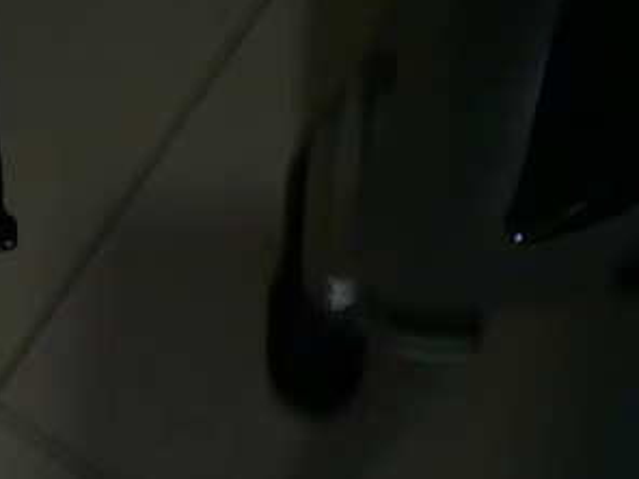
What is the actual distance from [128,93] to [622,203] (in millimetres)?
622

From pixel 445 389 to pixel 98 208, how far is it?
0.995 feet

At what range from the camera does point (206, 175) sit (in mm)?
679

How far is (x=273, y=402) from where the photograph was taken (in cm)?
65.6

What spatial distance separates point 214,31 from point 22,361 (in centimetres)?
30.2

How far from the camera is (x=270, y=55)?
2.283 ft

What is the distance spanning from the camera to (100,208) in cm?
67.1

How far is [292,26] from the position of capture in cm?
70.0

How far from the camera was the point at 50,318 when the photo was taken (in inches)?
25.78

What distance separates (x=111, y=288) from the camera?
0.662 meters

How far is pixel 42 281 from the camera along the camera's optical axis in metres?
0.659

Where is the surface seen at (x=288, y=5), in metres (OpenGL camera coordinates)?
(-0.026, 0.183, -0.702)

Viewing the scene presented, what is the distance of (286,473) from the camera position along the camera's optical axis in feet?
2.127

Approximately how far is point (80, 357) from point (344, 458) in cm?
21.9

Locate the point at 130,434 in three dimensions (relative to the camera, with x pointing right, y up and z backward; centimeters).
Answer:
(-14.5, -15.1, -64.5)

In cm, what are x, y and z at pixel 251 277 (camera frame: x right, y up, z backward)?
(-5.3, -2.9, -66.9)
